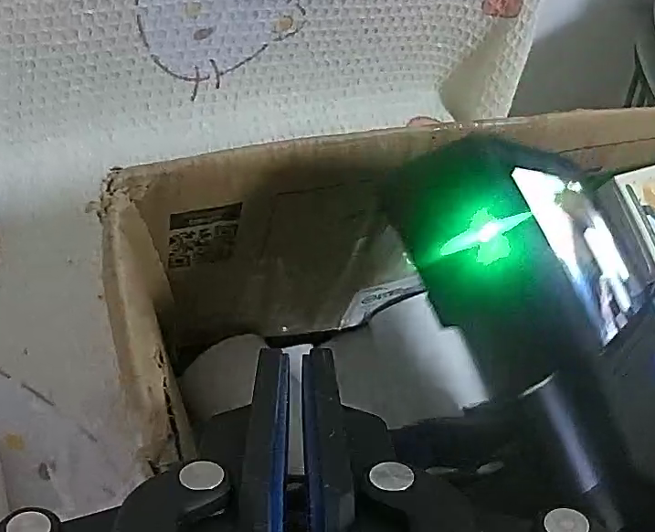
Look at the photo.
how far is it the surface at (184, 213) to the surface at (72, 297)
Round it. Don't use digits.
twenty centimetres

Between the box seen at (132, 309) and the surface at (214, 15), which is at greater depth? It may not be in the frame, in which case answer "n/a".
the surface at (214, 15)

